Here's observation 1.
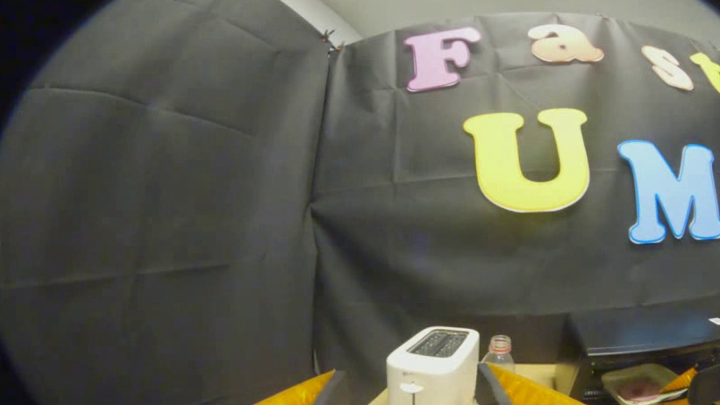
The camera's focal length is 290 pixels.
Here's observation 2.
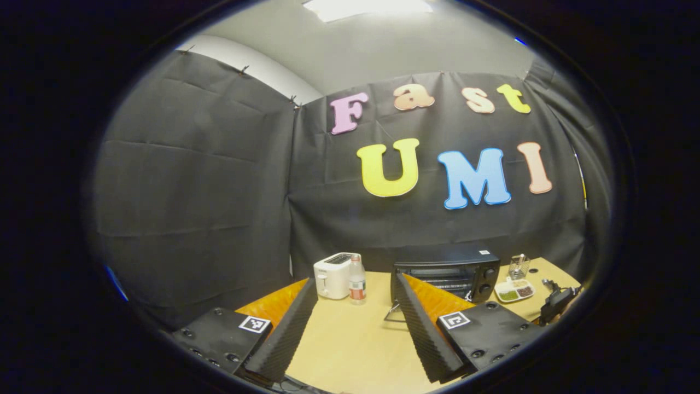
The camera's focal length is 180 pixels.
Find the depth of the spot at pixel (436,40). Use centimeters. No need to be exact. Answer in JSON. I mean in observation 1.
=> {"answer_cm": 98}
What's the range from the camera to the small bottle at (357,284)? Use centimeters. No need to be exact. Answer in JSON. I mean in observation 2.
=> {"answer_cm": 57}
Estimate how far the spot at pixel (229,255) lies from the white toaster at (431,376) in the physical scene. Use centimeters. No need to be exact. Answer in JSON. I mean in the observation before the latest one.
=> {"answer_cm": 57}
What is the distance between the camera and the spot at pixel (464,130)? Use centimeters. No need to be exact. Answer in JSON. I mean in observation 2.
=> {"answer_cm": 75}
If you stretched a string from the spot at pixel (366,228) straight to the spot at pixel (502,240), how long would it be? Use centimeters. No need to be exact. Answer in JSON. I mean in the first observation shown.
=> {"answer_cm": 40}
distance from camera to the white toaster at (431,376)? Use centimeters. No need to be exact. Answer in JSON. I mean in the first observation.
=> {"answer_cm": 36}
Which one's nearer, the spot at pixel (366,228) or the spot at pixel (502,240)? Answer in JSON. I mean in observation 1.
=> {"answer": "spot at pixel (502,240)"}
